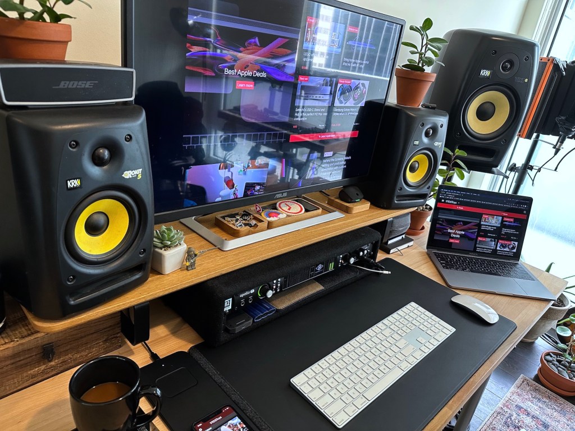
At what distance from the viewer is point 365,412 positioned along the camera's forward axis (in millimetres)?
745

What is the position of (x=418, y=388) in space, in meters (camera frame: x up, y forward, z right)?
(-0.35, 0.81, 0.27)

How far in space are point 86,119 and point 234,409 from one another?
0.54 metres

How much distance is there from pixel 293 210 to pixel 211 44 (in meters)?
0.49

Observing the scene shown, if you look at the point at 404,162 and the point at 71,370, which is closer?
the point at 71,370

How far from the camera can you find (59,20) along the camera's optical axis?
0.64 metres

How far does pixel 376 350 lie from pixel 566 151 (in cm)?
204

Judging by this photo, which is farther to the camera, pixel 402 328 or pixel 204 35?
pixel 402 328

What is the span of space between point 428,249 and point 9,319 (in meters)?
1.21

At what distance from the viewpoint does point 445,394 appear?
806 millimetres

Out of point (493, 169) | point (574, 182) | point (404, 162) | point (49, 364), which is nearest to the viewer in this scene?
point (49, 364)

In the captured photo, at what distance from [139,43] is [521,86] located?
4.25ft

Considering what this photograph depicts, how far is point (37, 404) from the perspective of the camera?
0.68 meters

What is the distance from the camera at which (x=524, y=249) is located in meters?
2.55

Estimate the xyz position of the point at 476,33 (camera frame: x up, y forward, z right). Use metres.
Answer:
(0.63, 1.37, 0.65)

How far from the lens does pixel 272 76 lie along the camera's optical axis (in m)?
0.90

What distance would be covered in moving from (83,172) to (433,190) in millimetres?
1315

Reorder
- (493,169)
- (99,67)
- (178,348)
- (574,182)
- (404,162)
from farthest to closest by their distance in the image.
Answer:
1. (574,182)
2. (493,169)
3. (404,162)
4. (178,348)
5. (99,67)

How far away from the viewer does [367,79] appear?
1.14 metres

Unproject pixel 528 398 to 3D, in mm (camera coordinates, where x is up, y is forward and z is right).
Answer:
(-776, 1687, 1022)

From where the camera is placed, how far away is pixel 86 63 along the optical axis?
0.59 metres

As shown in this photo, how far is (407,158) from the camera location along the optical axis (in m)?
1.23

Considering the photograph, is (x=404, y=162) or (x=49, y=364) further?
(x=404, y=162)
